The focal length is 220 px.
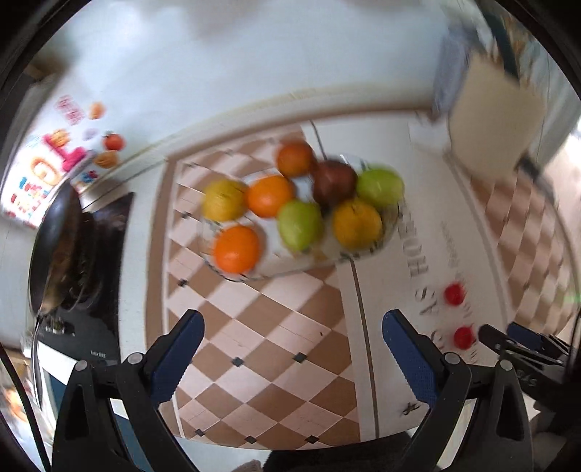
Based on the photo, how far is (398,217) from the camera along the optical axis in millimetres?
291

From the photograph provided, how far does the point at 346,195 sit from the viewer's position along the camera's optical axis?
0.264 m

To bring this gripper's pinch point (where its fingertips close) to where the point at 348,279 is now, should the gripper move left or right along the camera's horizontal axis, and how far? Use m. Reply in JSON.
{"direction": "right", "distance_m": 0.072}

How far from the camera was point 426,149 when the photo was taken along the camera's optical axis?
1.059 ft

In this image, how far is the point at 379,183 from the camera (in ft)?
0.789

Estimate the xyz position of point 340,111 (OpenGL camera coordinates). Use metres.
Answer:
(0.100, 0.274, -0.387)

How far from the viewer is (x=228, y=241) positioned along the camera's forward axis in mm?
258

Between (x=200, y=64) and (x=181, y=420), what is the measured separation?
1.911ft

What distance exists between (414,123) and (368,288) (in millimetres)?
331

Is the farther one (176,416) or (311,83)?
(311,83)

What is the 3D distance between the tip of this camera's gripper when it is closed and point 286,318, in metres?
0.153

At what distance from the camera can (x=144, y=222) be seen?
14.89 inches

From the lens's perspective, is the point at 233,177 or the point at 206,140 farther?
the point at 206,140

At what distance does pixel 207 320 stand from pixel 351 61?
1.635ft

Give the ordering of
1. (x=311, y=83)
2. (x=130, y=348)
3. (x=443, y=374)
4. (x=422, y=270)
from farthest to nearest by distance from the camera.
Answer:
(x=311, y=83) > (x=130, y=348) > (x=422, y=270) > (x=443, y=374)

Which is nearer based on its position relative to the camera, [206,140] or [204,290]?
[204,290]

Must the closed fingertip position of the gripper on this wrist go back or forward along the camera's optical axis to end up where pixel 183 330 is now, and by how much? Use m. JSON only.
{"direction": "back", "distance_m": 0.046}

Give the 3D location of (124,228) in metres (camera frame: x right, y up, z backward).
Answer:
(-0.367, 0.038, -0.385)

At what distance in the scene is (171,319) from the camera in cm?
29.7

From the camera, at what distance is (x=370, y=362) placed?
0.768 feet

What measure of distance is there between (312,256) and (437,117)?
1.355 ft

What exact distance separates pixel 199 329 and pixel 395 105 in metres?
0.522

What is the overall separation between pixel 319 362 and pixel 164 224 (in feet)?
1.130

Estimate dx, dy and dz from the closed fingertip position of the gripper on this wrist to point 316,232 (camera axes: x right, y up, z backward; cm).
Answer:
(2.9, 5.1, -13.2)

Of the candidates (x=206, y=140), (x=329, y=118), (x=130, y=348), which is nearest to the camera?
(x=130, y=348)

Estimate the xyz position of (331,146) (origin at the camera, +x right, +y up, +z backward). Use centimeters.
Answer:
(6.9, 17.4, -35.6)

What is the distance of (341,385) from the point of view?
23.0 centimetres
